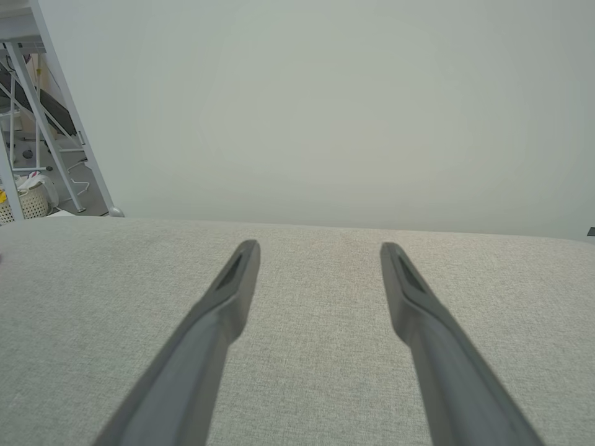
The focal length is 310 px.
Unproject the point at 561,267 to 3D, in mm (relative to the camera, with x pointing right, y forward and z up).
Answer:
(317, 348, -54)

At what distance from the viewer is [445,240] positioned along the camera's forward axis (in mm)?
405

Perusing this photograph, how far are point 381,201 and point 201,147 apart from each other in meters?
0.391

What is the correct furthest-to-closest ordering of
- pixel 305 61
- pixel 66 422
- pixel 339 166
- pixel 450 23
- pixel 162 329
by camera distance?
pixel 339 166
pixel 305 61
pixel 450 23
pixel 162 329
pixel 66 422

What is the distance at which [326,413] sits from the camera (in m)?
0.212

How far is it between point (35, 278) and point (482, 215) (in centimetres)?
70.2

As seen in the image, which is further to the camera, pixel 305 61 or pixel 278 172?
pixel 278 172

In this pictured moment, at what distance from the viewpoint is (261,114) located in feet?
1.902

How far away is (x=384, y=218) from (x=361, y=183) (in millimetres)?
90

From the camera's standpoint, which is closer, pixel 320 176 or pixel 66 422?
pixel 66 422

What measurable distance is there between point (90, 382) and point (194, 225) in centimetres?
25.8

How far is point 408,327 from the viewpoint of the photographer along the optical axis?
3.22 inches

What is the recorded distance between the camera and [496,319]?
27.9 centimetres

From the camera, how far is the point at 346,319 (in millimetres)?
283

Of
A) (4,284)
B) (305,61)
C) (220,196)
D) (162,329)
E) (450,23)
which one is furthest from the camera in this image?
(220,196)

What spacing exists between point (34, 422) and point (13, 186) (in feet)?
3.690

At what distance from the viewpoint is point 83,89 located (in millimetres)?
654

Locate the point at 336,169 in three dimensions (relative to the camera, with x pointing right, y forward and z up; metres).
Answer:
(0.077, 0.596, 0.105)

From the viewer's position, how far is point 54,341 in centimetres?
28.0

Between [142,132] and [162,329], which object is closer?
[162,329]

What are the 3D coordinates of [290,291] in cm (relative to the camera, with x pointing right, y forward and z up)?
(-0.7, 31.7, -7.1)

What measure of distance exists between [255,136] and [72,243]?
1.154ft

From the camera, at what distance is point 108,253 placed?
0.402m
